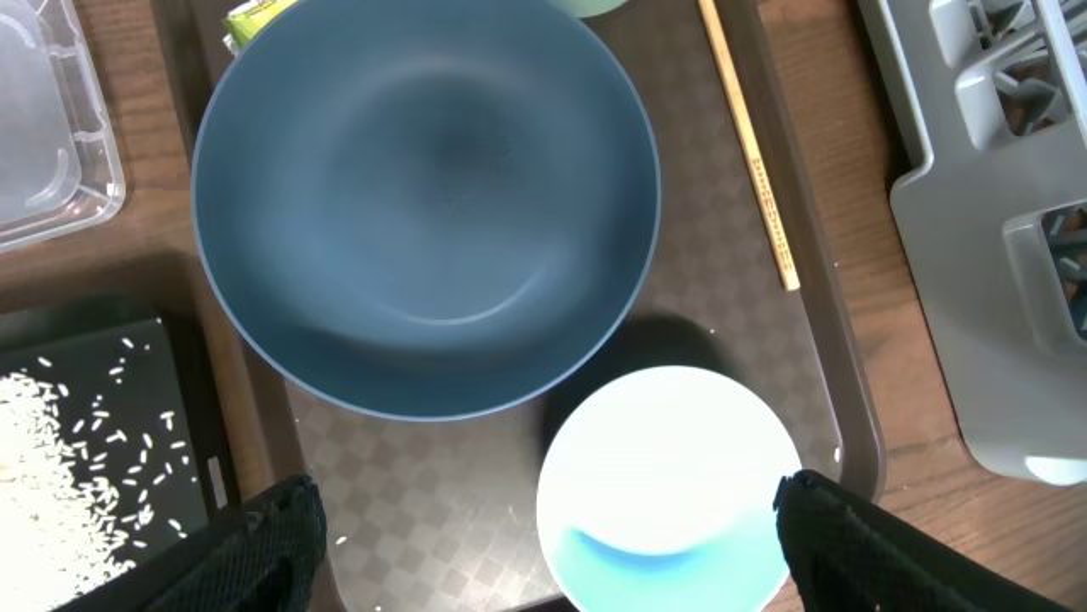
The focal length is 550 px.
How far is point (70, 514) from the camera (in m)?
0.260
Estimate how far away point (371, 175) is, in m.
0.279
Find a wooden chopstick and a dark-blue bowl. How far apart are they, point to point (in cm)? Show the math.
Wooden chopstick: pixel (748, 155), depth ≈ 29.6 cm
Dark-blue bowl: pixel (427, 204), depth ≈ 28.3 cm
Difference across the image ≈ 17.2 cm
Depth difference = 29.6 − 28.3 = 1.3 cm
Straight-line distance = √(difference across the image² + depth difference²) = √(17.2² + 1.3²) = 17.2 cm
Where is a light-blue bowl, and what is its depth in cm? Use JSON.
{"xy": [671, 468], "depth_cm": 28.2}
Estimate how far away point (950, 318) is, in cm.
28.9
